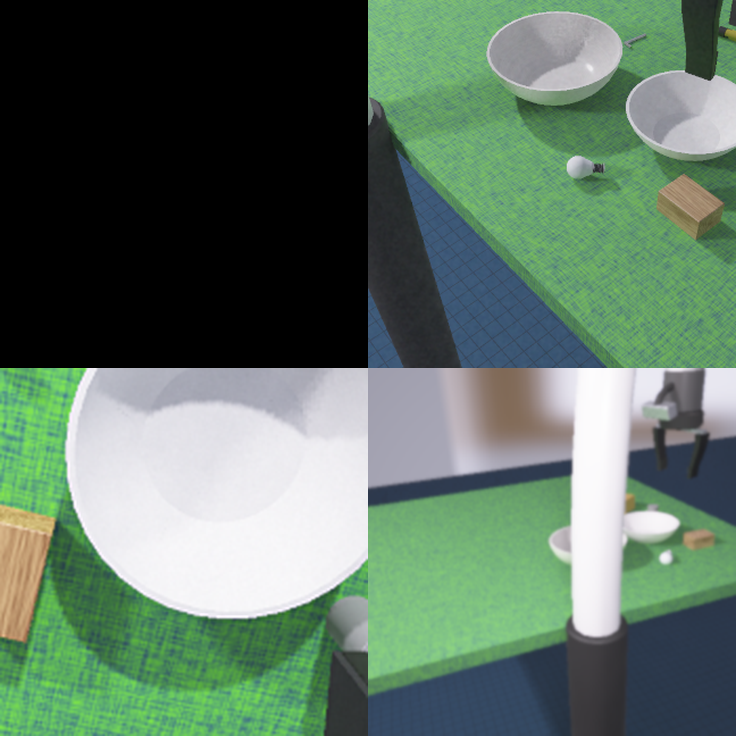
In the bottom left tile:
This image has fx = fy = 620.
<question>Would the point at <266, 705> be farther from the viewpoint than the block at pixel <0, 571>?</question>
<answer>Yep</answer>
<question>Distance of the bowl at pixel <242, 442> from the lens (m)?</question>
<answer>About 0.261 m</answer>
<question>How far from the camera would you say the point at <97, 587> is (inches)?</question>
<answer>About 10.9 in</answer>
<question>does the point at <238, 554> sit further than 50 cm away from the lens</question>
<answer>Nope</answer>
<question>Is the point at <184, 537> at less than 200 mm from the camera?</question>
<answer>Nope</answer>
